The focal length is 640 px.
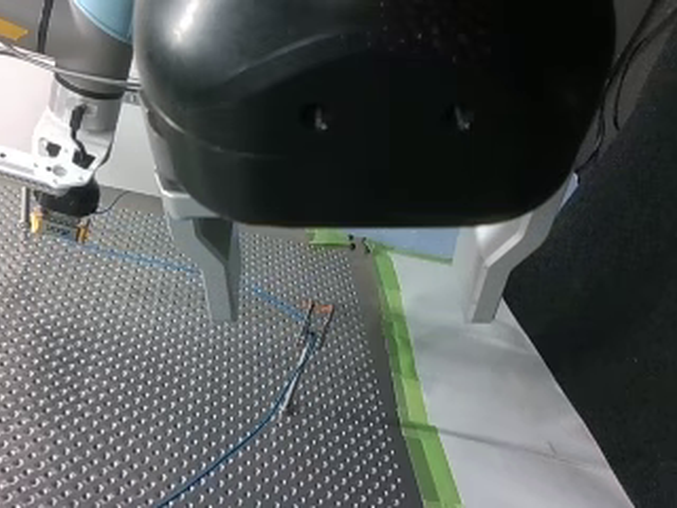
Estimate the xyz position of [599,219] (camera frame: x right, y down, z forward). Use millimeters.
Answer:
(433, -57, 1100)

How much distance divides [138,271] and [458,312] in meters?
0.532

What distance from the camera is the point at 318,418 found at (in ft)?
2.594

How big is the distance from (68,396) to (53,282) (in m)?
0.207

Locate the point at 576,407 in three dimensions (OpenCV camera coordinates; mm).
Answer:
(361, 234, 995)

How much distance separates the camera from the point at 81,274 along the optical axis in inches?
34.50

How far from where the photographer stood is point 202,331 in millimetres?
856

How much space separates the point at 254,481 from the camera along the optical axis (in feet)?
2.243

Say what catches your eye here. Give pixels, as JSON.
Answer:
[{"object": "clip", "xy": [320, 307]}, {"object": "thin post", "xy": [305, 354]}]

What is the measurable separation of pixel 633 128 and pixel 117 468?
3.022 feet

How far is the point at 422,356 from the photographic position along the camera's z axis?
0.966m

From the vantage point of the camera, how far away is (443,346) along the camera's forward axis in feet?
3.304

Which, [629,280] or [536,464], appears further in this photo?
[629,280]

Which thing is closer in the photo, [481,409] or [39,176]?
[39,176]

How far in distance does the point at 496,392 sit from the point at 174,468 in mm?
499

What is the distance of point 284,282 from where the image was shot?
1.009 metres

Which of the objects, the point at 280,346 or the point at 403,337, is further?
the point at 403,337

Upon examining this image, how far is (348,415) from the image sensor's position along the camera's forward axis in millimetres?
809
